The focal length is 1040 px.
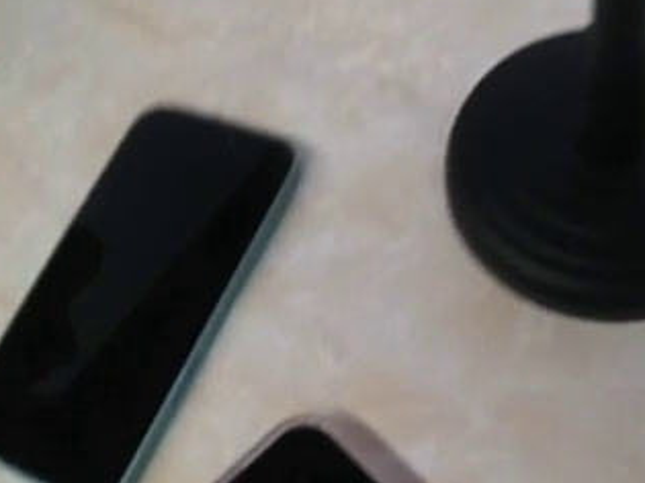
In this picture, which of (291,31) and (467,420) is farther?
(291,31)

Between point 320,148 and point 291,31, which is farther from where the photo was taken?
point 291,31

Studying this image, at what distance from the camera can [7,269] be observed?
0.380m

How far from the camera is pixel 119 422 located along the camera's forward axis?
0.332 metres

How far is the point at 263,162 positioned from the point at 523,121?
0.302 feet

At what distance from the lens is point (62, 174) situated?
39.7 cm

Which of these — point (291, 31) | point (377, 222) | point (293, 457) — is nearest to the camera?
point (293, 457)

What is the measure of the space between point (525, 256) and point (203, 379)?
0.113 m

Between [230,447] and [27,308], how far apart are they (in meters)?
0.091

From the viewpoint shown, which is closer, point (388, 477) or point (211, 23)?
point (388, 477)

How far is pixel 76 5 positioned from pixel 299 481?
241 mm

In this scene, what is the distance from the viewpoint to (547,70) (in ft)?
1.188

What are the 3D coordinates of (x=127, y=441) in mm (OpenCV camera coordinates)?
(-62, 64, 328)

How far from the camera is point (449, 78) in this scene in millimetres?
386

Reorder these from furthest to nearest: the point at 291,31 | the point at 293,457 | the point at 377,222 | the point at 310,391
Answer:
the point at 291,31, the point at 377,222, the point at 310,391, the point at 293,457

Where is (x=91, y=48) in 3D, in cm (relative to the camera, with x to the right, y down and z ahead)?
(-9.6, -8.0, 42.7)

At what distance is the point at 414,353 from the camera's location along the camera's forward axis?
0.335 meters

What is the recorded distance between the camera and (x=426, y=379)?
1.081 feet

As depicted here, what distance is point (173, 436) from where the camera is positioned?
0.336 metres

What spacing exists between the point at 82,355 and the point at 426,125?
146 mm

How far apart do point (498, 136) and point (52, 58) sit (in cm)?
19.4

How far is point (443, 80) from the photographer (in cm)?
38.5

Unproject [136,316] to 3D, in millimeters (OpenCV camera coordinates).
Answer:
(-63, 25, 351)
